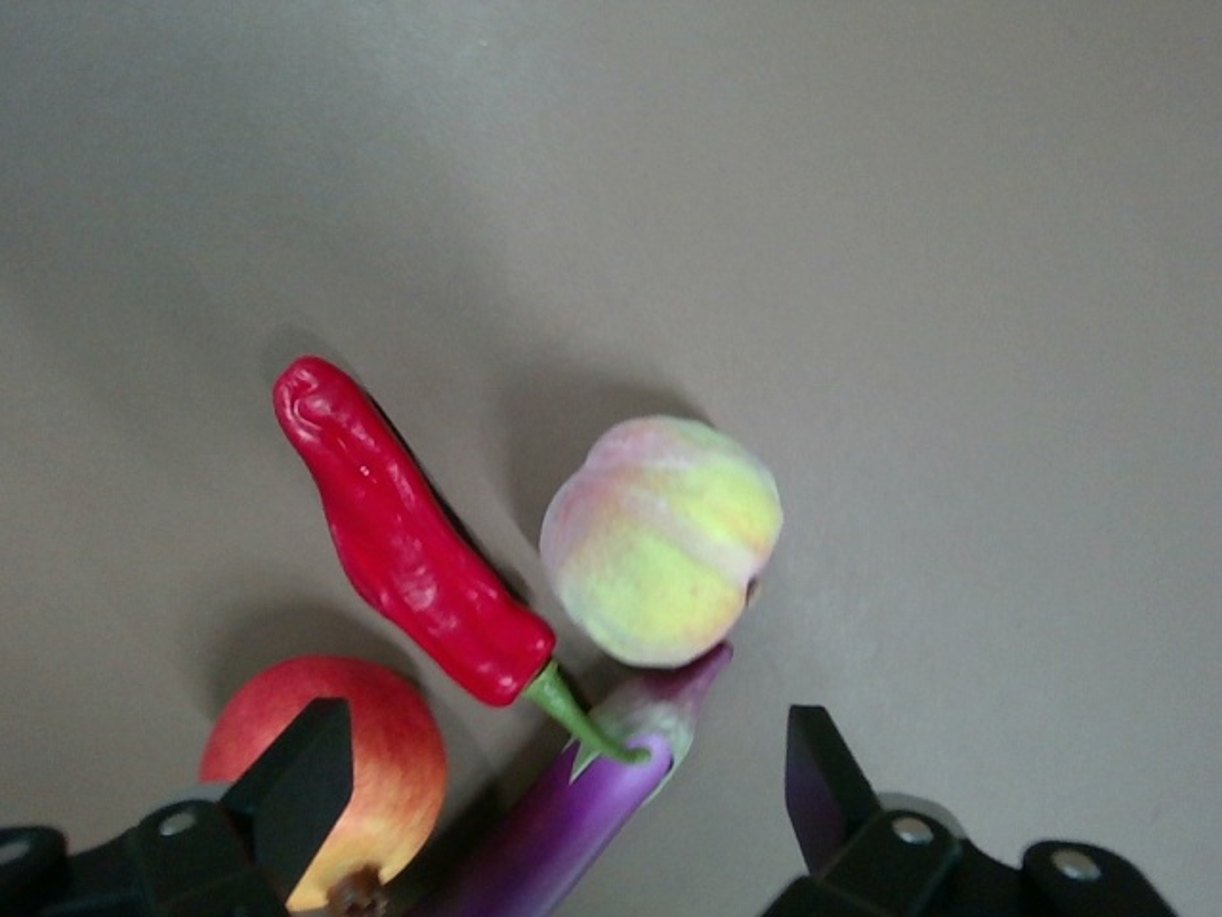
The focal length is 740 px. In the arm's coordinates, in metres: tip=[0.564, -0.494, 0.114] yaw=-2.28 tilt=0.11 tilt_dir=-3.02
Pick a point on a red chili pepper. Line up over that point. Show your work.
Red chili pepper: at (409, 547)
Spot straight below the gripper: (565, 581)
Error right in the image ≈ -0.051 m
Error up in the image ≈ 0.024 m
Image right, in the arm's axes = (cos(yaw), sin(yaw)) = (cos(-2.28), sin(-2.28)) = (-0.651, -0.759)
Image up, in the arm's axes = (-sin(yaw), cos(yaw)) = (0.759, -0.651)
Move = error right × image right + error up × image up = -0.051 × (-0.651, -0.759) + 0.024 × (0.759, -0.651) = (0.051, 0.023) m
Target = tip + move = (0.564, -0.494) + (0.051, 0.023) = (0.615, -0.471) m
Distance to move = √(0.051² + 0.023²) = 0.056 m
Lined up already (within 0.02 m)? 0.056 ≥ 0.02, so no
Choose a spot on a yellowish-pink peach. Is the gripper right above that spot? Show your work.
Yellowish-pink peach: at (663, 543)
Spot straight below the gripper: (565, 581)
Error right in the image ≈ 0.028 m
Error up in the image ≈ 0.033 m
Image right, in the arm's axes = (cos(yaw), sin(yaw)) = (cos(-2.28), sin(-2.28)) = (-0.651, -0.759)
Image up, in the arm's axes = (-sin(yaw), cos(yaw)) = (0.759, -0.651)
Move = error right × image right + error up × image up = 0.028 × (-0.651, -0.759) + 0.033 × (0.759, -0.651) = (0.007, -0.043) m
Target = tip + move = (0.564, -0.494) + (0.007, -0.043) = (0.571, -0.537) m
Distance to move = √(0.007² + (-0.043)²) = 0.044 m
Lined up (within 0.02 m)? 0.044 ≥ 0.02, so no
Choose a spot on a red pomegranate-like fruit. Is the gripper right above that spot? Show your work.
Red pomegranate-like fruit: at (398, 765)
Spot straight below the gripper: (565, 581)
Error right in the image ≈ -0.053 m
Error up in the image ≈ -0.039 m
Image right, in the arm's axes = (cos(yaw), sin(yaw)) = (cos(-2.28), sin(-2.28)) = (-0.651, -0.759)
Image up, in the arm's axes = (-sin(yaw), cos(yaw)) = (0.759, -0.651)
Move = error right × image right + error up × image up = -0.053 × (-0.651, -0.759) + (-0.039) × (0.759, -0.651) = (0.005, 0.066) m
Target = tip + move = (0.564, -0.494) + (0.005, 0.066) = (0.569, -0.428) m
Distance to move = √(0.005² + 0.066²) = 0.066 m
Lined up (within 0.02 m)? 0.066 ≥ 0.02, so no
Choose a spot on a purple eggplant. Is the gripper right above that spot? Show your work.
Purple eggplant: at (573, 822)
Spot straight below the gripper: (565, 581)
Error right in the image ≈ 0.000 m
Error up in the image ≈ -0.079 m
Image right, in the arm's axes = (cos(yaw), sin(yaw)) = (cos(-2.28), sin(-2.28)) = (-0.651, -0.759)
Image up, in the arm's axes = (-sin(yaw), cos(yaw)) = (0.759, -0.651)
Move = error right × image right + error up × image up = 0.000 × (-0.651, -0.759) + (-0.079) × (0.759, -0.651) = (-0.060, 0.051) m
Target = tip + move = (0.564, -0.494) + (-0.060, 0.051) = (0.504, -0.443) m
Distance to move = √((-0.060)² + 0.051²) = 0.079 m
Lined up (within 0.02 m)? 0.079 ≥ 0.02, so no
